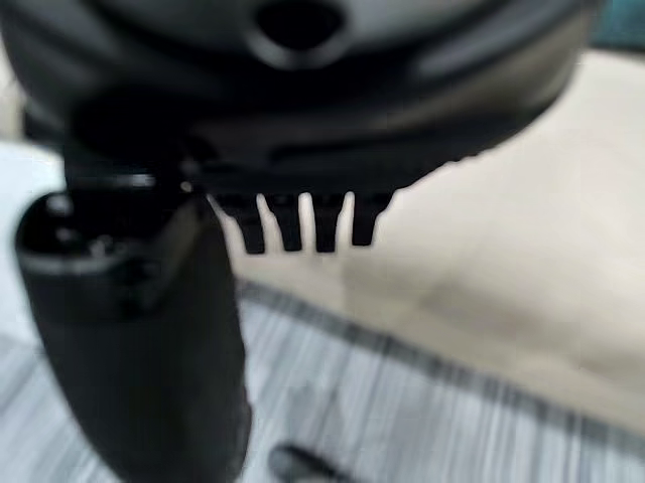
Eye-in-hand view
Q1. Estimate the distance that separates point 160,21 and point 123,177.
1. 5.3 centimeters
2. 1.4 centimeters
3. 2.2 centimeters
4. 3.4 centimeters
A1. 4

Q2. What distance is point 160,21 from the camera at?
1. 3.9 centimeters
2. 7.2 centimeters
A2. 1

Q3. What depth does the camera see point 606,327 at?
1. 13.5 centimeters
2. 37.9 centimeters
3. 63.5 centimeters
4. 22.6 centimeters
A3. 4

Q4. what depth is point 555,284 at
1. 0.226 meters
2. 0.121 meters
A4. 1

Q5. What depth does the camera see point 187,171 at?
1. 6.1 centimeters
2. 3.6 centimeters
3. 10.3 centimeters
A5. 1

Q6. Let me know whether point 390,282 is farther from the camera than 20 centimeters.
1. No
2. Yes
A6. 2

